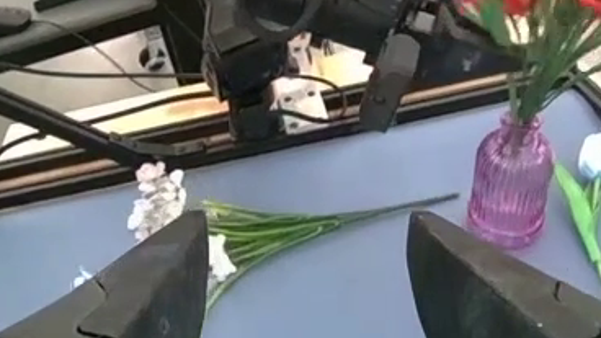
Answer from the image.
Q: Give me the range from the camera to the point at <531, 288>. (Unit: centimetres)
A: 7.4
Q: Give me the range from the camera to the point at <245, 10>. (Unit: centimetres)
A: 37.7
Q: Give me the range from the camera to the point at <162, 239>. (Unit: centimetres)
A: 8.8
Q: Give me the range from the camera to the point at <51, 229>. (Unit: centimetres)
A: 57.8
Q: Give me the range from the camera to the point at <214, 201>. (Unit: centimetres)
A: 57.8
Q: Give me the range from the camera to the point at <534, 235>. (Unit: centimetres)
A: 48.8
